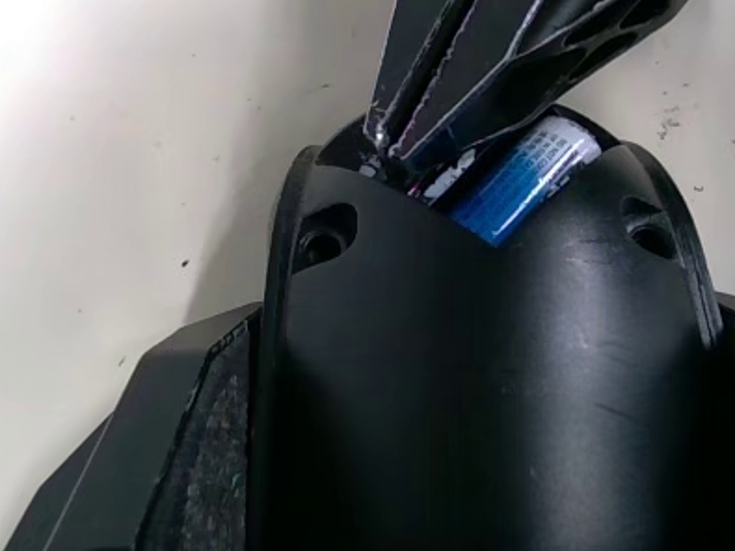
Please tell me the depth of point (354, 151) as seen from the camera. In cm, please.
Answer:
Somewhere near 9.6 centimeters.
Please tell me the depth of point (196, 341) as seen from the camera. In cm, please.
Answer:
Somewhere near 8.0 centimeters.
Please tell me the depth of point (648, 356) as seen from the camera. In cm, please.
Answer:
Somewhere near 8.3 centimeters.
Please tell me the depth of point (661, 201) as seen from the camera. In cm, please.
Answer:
Somewhere near 9.2 centimeters.
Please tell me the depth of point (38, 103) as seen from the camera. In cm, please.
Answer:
Somewhere near 12.2 centimeters.
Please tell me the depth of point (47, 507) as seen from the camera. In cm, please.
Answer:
Somewhere near 6.4 centimeters.
